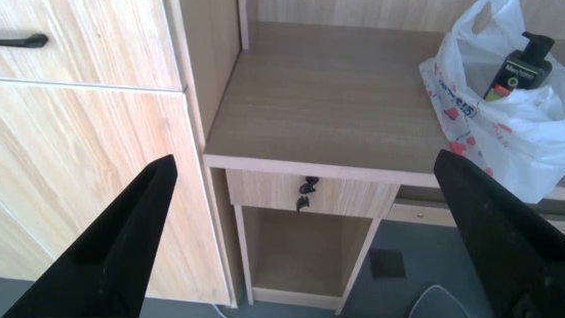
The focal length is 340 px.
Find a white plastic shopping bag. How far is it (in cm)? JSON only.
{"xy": [550, 142], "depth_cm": 41.6}
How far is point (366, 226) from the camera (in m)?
0.717
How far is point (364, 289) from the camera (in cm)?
110.3
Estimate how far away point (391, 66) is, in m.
0.696
